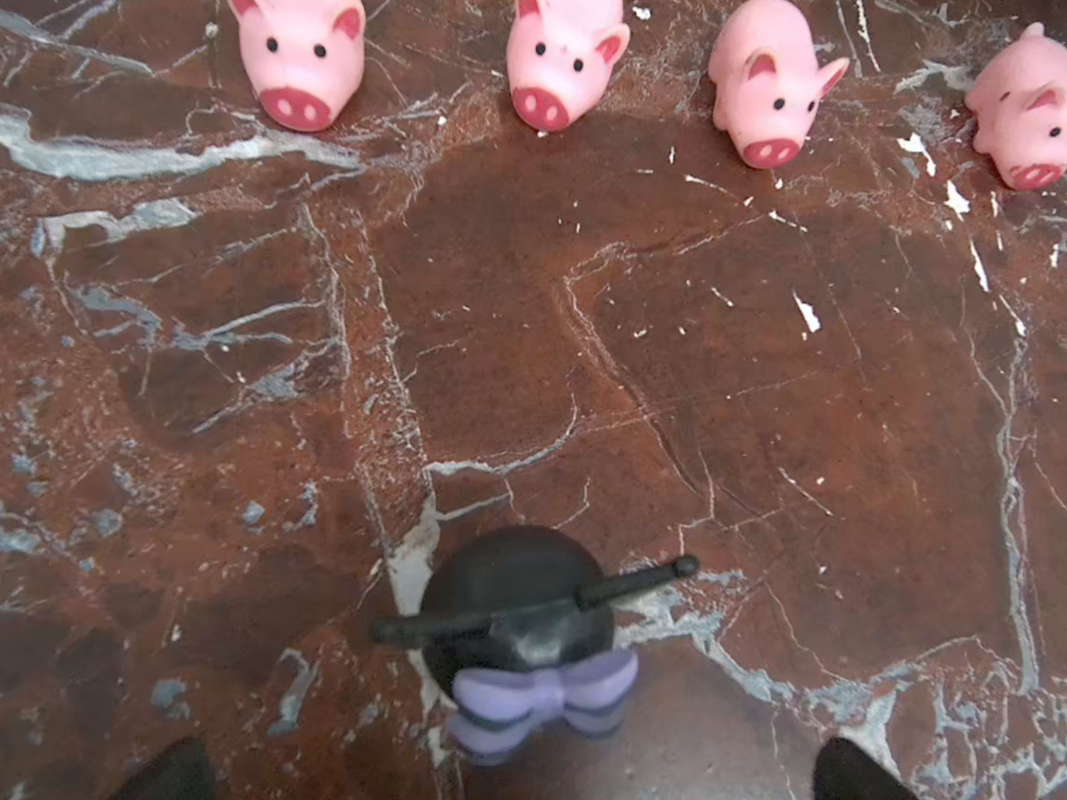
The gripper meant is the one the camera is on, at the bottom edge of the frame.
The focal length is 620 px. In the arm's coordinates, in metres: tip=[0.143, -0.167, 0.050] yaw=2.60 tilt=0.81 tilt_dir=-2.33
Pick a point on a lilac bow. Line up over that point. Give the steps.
Lilac bow: pixel (546, 697)
Spot straight below the gripper: (509, 778)
Error right in the picture ≈ 0.005 m
Error up in the picture ≈ 0.011 m
Picture right, in the arm's axes = (cos(yaw), sin(yaw)) = (cos(2.60), sin(2.60)) = (-0.857, 0.516)
Picture up, in the arm's axes = (-sin(yaw), cos(yaw)) = (-0.516, -0.857)
Move = error right × picture right + error up × picture up = 0.005 × (-0.857, 0.516) + 0.011 × (-0.516, -0.857) = (-0.010, -0.007) m
Target = tip + move = (0.143, -0.167) + (-0.010, -0.007) = (0.133, -0.174) m
Length of the move = √((-0.010)² + (-0.007)²) = 0.012 m
Lined up before moving (within 0.02 m)? 0.012 < 0.02, so yes
